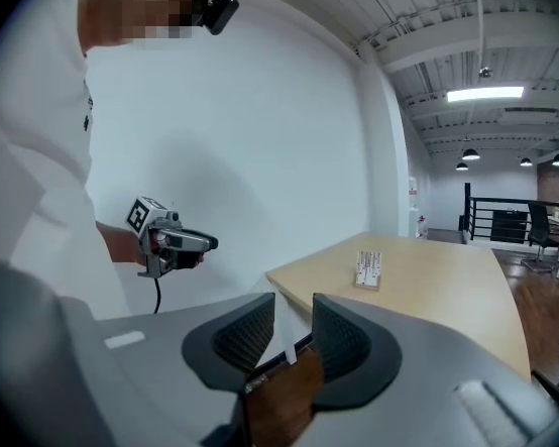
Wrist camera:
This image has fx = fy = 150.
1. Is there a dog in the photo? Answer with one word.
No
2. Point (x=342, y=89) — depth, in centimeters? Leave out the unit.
99.5
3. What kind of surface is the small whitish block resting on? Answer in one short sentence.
It is resting on a light wood-coloured tabletop.
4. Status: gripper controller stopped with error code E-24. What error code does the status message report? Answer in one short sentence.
The status message reports error code E-24.
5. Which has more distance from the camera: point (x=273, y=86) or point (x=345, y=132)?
point (x=345, y=132)
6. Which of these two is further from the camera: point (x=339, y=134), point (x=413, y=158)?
point (x=413, y=158)
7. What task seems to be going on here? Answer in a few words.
Operating a handheld gripper device
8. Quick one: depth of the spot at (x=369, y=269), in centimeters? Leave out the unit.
48.9
